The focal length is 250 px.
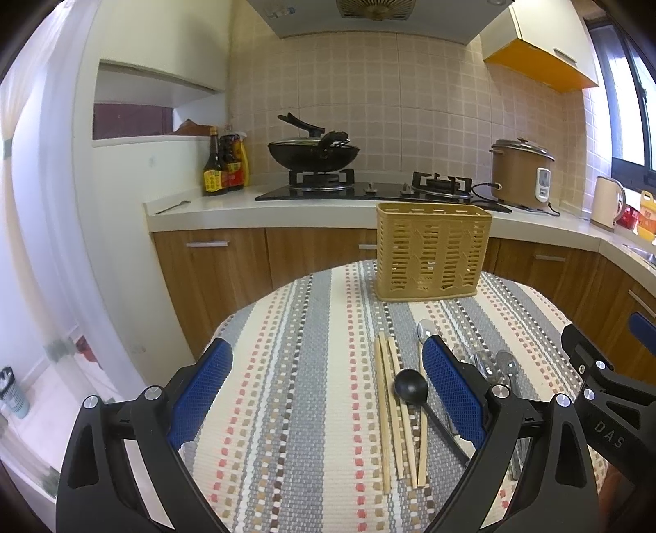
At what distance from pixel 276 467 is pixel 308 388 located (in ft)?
0.319

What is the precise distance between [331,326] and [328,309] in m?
0.040

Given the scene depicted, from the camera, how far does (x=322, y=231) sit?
1.897ft

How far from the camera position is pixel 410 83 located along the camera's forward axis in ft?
2.726

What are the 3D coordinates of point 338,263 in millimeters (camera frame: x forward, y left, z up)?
(608, -24, 19)

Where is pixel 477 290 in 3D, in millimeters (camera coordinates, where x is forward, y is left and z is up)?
(399, -271, -35)

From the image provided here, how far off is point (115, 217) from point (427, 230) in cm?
72.7

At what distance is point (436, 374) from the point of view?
0.314 feet

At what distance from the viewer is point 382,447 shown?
0.182 metres

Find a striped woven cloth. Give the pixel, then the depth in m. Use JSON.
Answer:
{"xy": [295, 394], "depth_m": 0.246}

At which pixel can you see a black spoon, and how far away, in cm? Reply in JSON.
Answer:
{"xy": [411, 388], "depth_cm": 21.9}

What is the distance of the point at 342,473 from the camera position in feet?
0.535

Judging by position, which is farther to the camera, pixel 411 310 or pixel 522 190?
pixel 522 190

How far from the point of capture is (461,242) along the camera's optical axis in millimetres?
342

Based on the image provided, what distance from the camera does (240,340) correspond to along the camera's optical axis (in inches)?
12.73

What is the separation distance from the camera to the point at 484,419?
0.190 feet

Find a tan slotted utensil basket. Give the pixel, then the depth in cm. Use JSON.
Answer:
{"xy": [433, 252], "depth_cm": 35.2}

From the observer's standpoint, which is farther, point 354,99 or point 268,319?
point 354,99

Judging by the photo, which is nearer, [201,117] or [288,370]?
[288,370]

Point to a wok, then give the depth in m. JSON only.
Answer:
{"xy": [314, 154], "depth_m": 0.670}

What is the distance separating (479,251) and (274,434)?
379 mm
